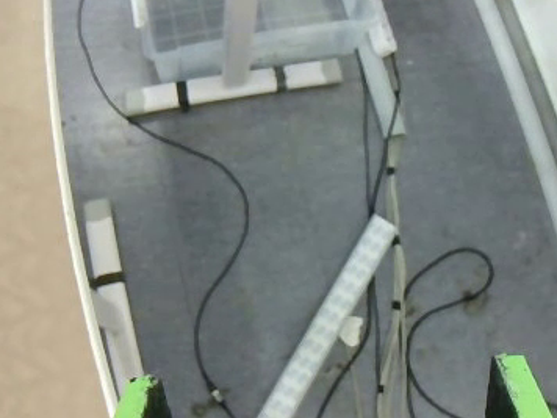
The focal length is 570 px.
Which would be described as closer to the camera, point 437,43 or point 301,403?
point 301,403

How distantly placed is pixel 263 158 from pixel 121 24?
19.88 inches

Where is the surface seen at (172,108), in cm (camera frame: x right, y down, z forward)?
(-24.5, -22.9, 128.3)

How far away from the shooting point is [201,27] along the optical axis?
134.2 centimetres

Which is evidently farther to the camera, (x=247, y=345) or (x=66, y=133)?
(x=66, y=133)

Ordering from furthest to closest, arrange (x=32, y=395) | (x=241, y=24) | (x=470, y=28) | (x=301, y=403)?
(x=470, y=28) > (x=301, y=403) > (x=241, y=24) > (x=32, y=395)

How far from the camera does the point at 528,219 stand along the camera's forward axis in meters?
1.281

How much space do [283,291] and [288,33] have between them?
0.555 m

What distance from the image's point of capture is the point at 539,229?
50.27 inches

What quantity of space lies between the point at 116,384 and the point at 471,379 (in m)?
0.764

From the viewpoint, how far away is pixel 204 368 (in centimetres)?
113.8

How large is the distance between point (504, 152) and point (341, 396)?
70.8cm

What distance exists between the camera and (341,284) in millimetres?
1190

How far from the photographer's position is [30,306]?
29.3cm

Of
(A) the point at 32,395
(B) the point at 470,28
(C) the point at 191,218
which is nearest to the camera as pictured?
(A) the point at 32,395

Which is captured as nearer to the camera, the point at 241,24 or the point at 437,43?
the point at 241,24

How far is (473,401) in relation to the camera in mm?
1155

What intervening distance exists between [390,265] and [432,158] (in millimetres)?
281

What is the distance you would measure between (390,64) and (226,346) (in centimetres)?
77.2

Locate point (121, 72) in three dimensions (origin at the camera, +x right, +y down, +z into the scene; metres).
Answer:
(-0.378, -0.322, 1.300)

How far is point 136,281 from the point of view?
1176 millimetres

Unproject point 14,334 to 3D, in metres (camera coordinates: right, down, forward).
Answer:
(-0.147, 0.066, 0.288)

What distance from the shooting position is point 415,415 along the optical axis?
1139mm
